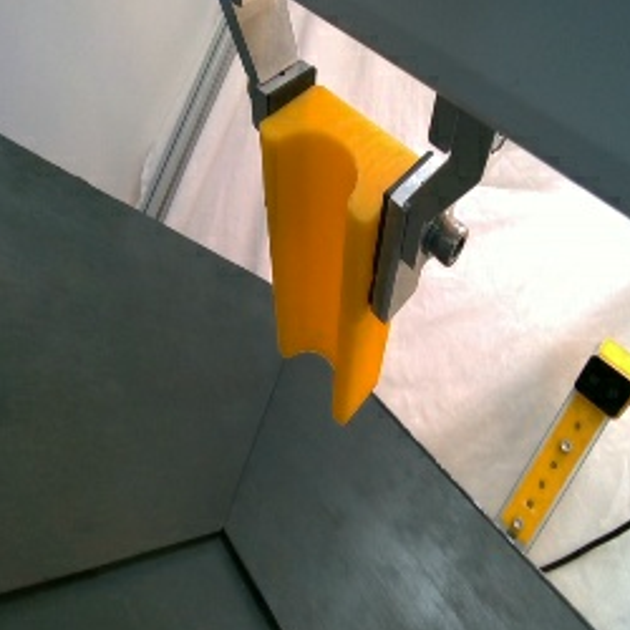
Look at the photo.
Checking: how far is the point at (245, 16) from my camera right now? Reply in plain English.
The range from the camera to the point at (245, 16) is 117mm.

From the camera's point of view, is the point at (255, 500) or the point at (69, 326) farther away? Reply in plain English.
Of the point at (69, 326) and the point at (255, 500), the more remote from the camera is the point at (255, 500).

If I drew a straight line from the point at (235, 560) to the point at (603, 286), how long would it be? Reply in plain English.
The direct distance between the point at (235, 560) and the point at (603, 286) works out to 480mm.

